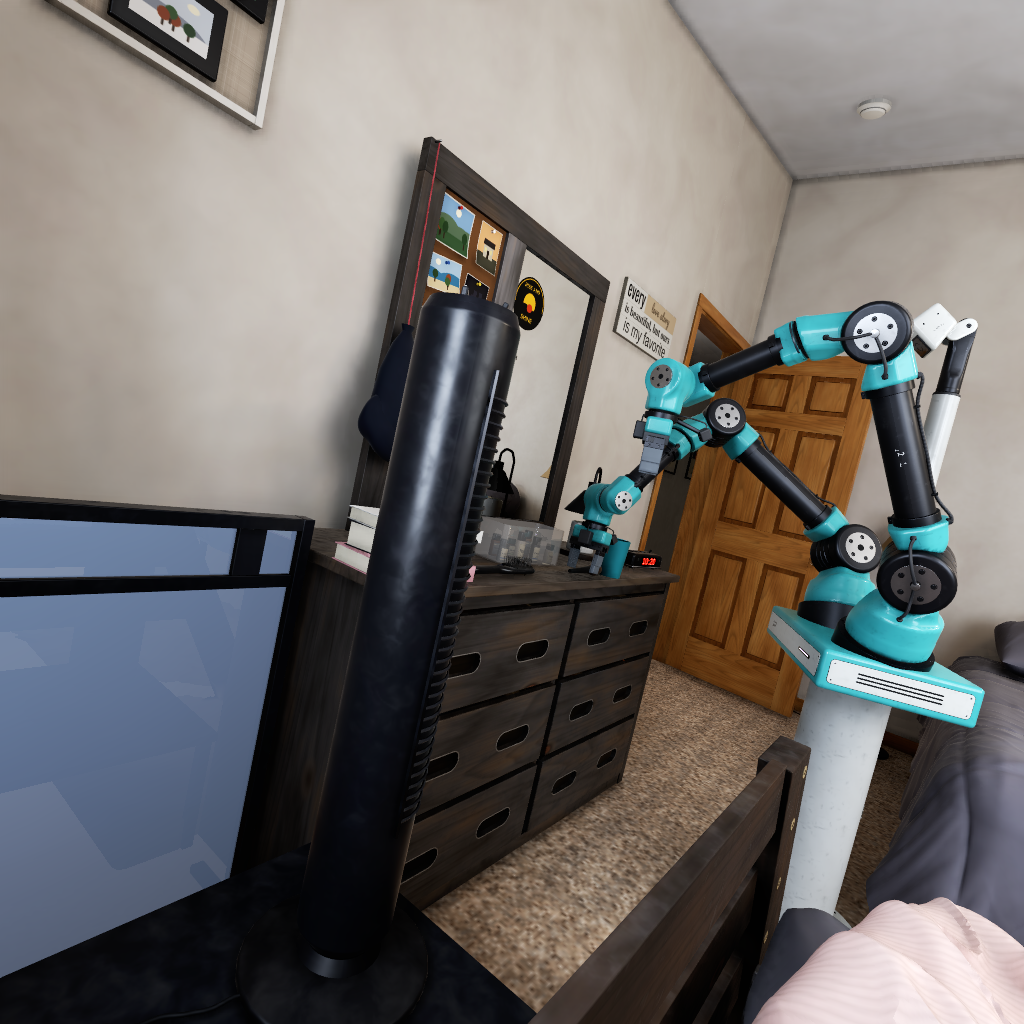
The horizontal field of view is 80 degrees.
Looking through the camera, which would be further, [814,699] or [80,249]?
[814,699]

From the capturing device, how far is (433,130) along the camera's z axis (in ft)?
5.16

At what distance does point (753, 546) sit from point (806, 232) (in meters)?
1.95

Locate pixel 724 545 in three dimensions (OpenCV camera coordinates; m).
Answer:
(1.291, 0.203, 3.677)

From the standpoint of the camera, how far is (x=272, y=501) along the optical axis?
4.749ft

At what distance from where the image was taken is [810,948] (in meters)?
0.66

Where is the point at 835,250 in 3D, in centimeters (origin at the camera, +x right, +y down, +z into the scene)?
(192.0, -155.2, 359.2)

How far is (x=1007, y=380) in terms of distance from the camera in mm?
3081

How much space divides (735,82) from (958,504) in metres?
2.36

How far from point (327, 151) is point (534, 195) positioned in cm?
77.7

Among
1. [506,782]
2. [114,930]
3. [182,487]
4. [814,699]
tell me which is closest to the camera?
[114,930]

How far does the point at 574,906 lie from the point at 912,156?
3918 millimetres

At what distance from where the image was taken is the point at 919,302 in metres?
3.33

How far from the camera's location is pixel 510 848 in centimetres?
166.2

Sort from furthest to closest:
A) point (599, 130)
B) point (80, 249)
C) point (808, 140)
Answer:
point (808, 140)
point (599, 130)
point (80, 249)

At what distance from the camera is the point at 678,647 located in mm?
3818

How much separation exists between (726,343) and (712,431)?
2.27m

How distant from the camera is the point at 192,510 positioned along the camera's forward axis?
1.03 metres

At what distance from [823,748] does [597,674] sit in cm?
65.2

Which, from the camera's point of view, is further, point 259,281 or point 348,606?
point 259,281

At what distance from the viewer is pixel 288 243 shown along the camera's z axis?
133.8cm

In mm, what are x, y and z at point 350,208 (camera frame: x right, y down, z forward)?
(-383, -721, 1437)
